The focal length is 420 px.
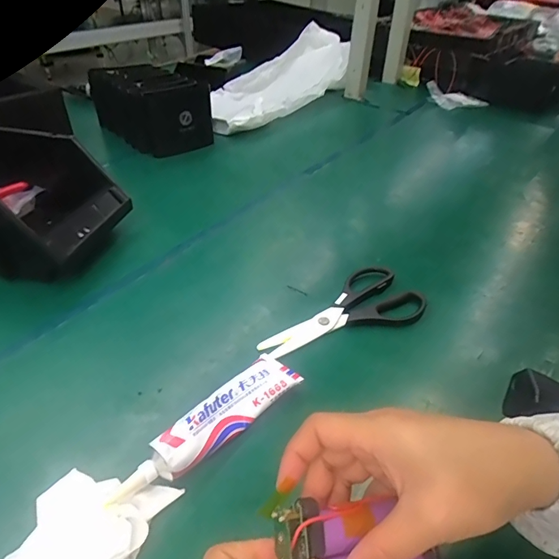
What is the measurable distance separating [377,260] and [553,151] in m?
0.540

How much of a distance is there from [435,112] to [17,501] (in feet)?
3.353

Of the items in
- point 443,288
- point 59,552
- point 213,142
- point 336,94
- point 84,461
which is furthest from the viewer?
point 336,94

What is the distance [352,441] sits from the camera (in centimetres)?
22.5

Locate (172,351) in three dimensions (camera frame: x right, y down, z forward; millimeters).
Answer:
(-104, 70, 410)

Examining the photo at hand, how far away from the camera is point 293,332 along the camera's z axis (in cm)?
42.5

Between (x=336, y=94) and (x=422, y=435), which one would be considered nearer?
(x=422, y=435)

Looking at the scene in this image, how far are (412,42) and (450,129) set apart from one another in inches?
14.46

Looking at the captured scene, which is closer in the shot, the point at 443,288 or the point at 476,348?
the point at 476,348

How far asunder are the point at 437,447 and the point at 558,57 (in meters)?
1.663

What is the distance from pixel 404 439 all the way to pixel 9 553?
26.5 cm

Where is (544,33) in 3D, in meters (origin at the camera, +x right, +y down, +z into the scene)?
(0.972, -0.904, 1.540)

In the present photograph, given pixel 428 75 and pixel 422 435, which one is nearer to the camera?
pixel 422 435

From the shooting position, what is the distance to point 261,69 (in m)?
1.005

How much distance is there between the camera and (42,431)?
348 mm

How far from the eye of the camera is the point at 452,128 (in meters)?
0.876

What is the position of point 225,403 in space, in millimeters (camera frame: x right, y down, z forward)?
(-44, 101, 342)

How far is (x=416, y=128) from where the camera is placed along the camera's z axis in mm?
940

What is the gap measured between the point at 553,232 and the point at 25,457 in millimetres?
667

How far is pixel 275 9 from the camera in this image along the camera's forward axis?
141.9 cm

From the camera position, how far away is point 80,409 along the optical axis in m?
0.363

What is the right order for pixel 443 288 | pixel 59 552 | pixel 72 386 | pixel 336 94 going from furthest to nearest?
pixel 336 94 → pixel 443 288 → pixel 72 386 → pixel 59 552

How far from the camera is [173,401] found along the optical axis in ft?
1.193
